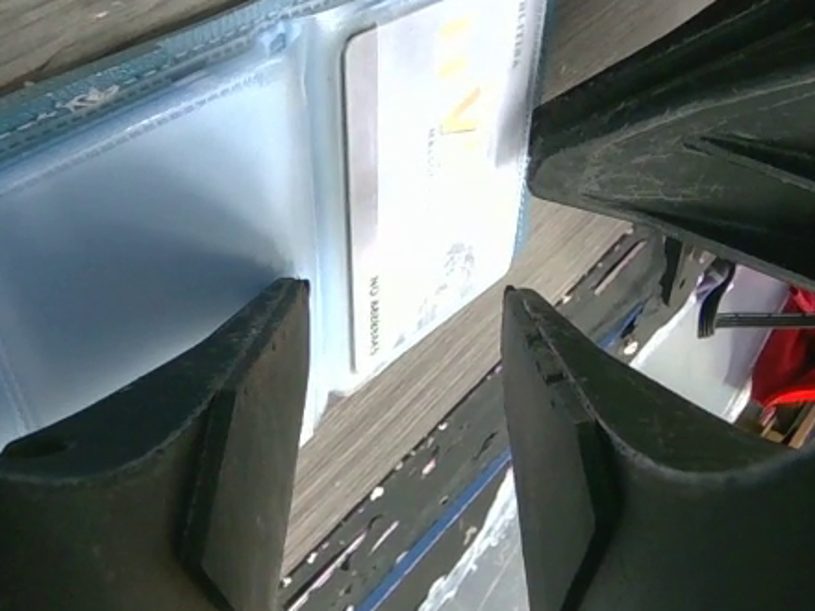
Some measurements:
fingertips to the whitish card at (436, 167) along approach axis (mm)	32
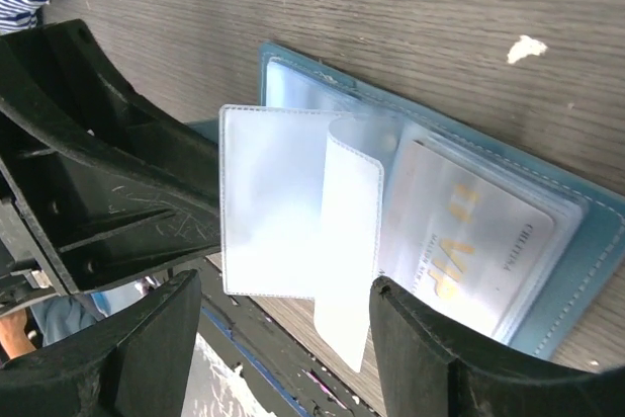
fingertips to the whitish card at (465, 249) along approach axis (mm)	8
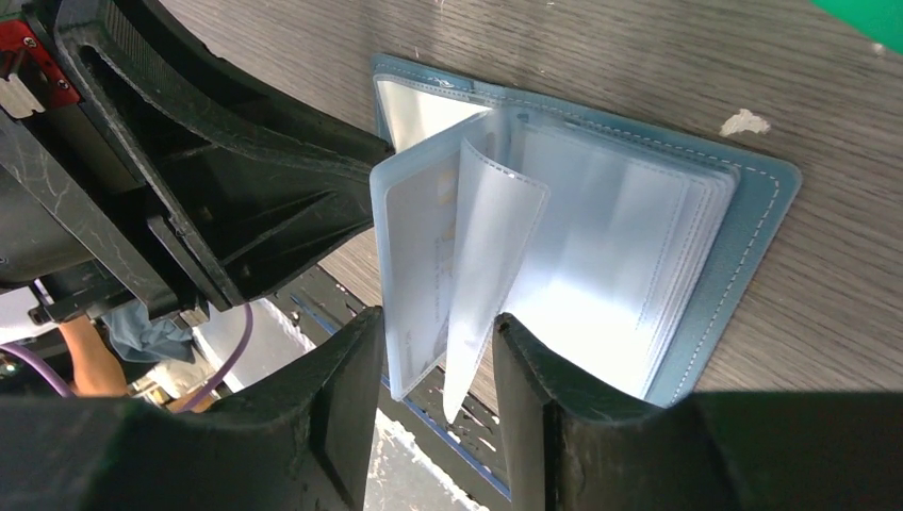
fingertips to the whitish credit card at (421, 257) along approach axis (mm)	9
